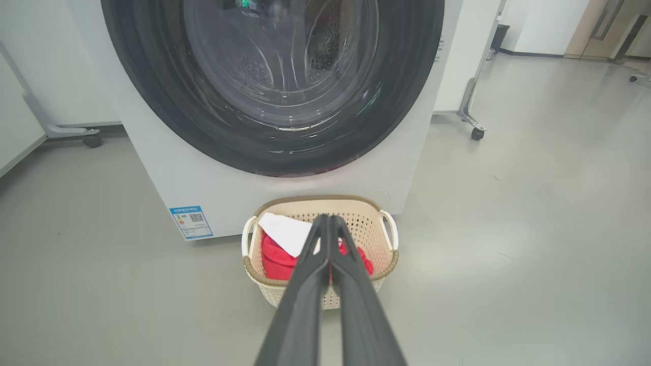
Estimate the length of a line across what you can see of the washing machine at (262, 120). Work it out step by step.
True size ≈ 55.4 cm
Endpoints: (121, 120), (429, 120)
Apparent size = 429 − 121 = 308 px
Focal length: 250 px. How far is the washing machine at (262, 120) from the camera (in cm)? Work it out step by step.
Depth = focal length × true size ÷ apparent size = 250 × 55.4 ÷ 308 = 45.0 cm
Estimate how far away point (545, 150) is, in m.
1.037
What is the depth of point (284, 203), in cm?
54.5
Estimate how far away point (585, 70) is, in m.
2.279
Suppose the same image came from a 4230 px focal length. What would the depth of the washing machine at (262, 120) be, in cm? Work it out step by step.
Depth = focal length × true size ÷ apparent size = 4230 × 55.4 ÷ 308 = 760.9 cm
